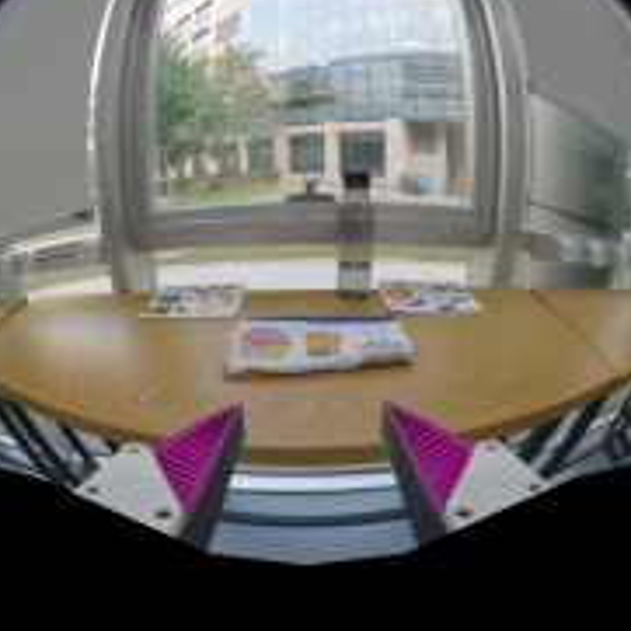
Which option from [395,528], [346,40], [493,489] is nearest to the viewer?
[493,489]

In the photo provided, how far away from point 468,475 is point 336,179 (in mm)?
677

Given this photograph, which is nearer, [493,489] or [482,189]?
[493,489]

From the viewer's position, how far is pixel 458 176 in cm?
64.2

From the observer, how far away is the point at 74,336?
0.468m

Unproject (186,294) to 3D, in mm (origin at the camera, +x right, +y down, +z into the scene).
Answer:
(-287, -43, 639)

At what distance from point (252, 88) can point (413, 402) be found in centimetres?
70.5

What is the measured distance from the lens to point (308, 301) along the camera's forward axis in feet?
1.985

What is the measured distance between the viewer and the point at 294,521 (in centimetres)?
90.5

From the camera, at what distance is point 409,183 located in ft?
2.142

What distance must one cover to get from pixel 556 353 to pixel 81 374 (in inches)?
31.47

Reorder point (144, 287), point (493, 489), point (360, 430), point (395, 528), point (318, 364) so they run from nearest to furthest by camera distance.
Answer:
point (493, 489) → point (360, 430) → point (318, 364) → point (144, 287) → point (395, 528)

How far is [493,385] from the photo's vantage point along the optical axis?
0.369m

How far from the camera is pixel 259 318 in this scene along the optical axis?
512mm

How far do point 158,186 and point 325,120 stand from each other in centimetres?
44.4

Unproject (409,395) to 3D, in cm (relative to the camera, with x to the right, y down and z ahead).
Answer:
(12.1, 10.4, 37.1)

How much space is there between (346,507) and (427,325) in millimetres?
847

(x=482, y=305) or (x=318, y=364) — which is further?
(x=482, y=305)

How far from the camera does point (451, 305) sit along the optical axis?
58.4 centimetres

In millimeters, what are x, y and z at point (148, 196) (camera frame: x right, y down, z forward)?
(-409, -282, 622)

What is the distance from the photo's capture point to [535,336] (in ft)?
1.517

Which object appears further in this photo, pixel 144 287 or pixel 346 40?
pixel 144 287

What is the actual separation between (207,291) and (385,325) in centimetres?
39.3
